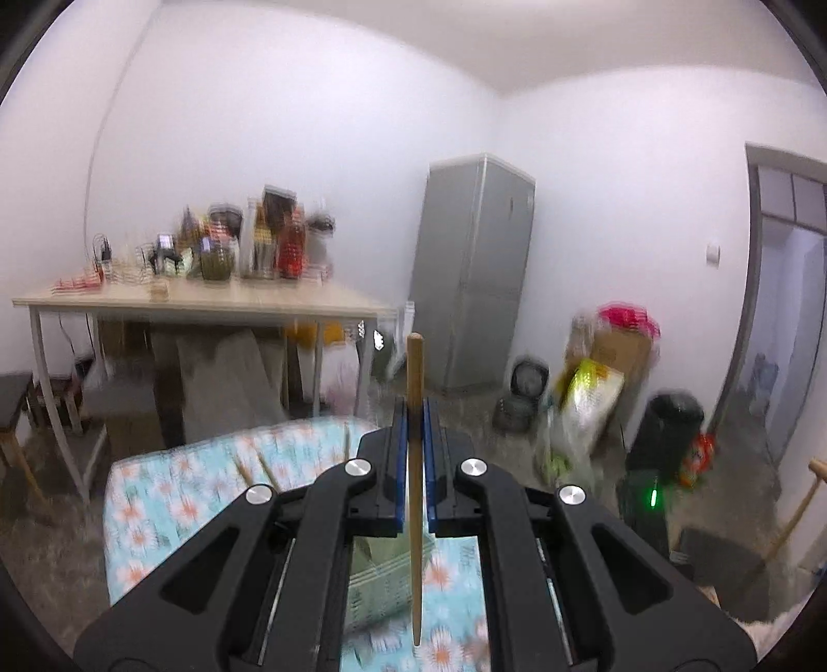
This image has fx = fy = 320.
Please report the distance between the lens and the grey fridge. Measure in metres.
approximately 1.9 m
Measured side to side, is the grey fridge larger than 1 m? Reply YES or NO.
NO
